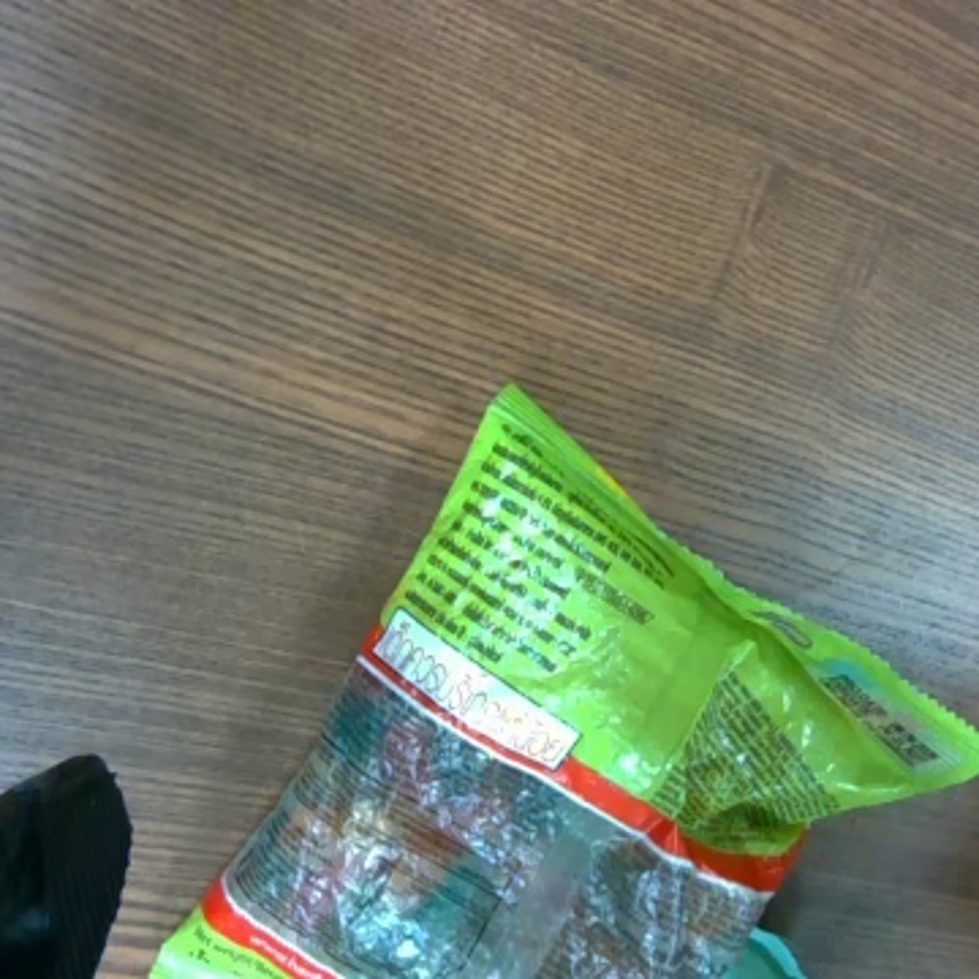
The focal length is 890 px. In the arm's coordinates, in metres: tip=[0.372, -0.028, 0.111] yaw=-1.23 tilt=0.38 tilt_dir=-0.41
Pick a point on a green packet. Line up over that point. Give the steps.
Green packet: at (605, 724)
Spot straight below the gripper: (434, 558)
Error right in the picture ~ 0.033 m
Error up in the picture ~ -0.033 m
Picture right, in the arm's axes = (cos(yaw), sin(yaw)) = (cos(-1.23), sin(-1.23)) = (0.334, -0.942)
Picture up, in the arm's axes = (-sin(yaw), cos(yaw)) = (0.942, 0.334)
Move = error right * picture right + error up * picture up = 0.033 * (0.334, -0.942) + (-0.033) * (0.942, 0.334) = (-0.020, -0.042) m
Target = tip + move = (0.372, -0.028) + (-0.020, -0.042) = (0.352, -0.070) m
Distance to move = sqrt((-0.020)**2 + (-0.042)**2) = 0.047 m
Lined up before the move (within 0.02 m)? 0.047 >= 0.02, so no
